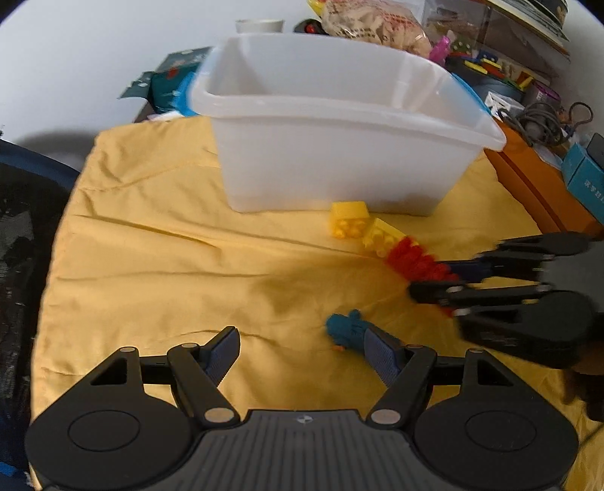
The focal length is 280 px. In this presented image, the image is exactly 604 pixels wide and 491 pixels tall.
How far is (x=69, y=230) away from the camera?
229 millimetres

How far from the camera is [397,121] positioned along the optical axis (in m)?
0.172

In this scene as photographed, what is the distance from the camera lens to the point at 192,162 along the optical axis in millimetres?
305

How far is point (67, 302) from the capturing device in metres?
0.190

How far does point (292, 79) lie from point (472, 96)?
0.214 m

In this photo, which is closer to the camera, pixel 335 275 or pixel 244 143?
pixel 244 143

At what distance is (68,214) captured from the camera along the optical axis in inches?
9.44

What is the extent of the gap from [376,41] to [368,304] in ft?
1.585

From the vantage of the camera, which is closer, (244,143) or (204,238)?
(244,143)

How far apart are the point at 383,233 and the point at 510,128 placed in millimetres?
356

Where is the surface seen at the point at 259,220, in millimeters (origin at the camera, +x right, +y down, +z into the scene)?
(-41, -47, 276)

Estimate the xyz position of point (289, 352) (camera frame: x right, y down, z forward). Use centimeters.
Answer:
(-0.9, 6.3, 20.4)

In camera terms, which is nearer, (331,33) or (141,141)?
(141,141)

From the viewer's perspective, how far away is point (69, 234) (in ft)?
0.743

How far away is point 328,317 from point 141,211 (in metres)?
0.215

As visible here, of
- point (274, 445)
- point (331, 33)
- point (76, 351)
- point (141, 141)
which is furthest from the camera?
point (331, 33)

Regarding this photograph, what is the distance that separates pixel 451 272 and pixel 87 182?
40.3cm

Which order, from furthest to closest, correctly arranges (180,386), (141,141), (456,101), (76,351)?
(141,141)
(456,101)
(76,351)
(180,386)

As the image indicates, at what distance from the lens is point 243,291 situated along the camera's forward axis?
227mm

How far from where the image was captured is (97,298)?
0.653 feet

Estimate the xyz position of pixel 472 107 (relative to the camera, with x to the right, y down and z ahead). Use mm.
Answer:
(180, -170, 219)

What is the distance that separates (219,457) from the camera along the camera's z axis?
46 millimetres

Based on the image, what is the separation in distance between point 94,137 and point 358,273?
0.810 metres
